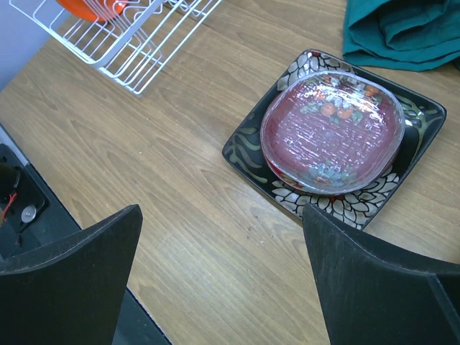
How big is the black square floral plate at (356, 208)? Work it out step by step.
Real size ≈ 19.3 cm
Edges: (281, 206), (379, 76)
Size in pixels = √((379 − 281)² + (206 − 76)²) = 163 px
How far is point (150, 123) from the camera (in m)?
0.451
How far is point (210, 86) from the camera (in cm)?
43.8
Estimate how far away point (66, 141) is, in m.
0.497
